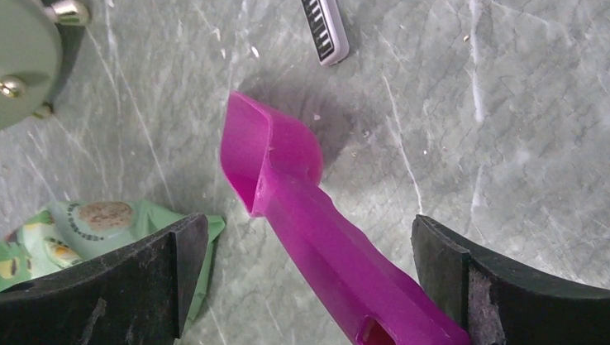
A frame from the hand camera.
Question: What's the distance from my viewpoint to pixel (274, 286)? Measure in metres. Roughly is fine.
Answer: 0.28 m

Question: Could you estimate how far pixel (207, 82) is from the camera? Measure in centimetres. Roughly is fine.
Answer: 29 cm

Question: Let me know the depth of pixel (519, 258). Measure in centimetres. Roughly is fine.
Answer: 18 cm

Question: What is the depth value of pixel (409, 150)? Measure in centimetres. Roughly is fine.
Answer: 20 cm

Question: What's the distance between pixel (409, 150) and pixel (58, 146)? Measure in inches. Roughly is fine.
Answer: 18 in

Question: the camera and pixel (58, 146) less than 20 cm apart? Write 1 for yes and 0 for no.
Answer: 0

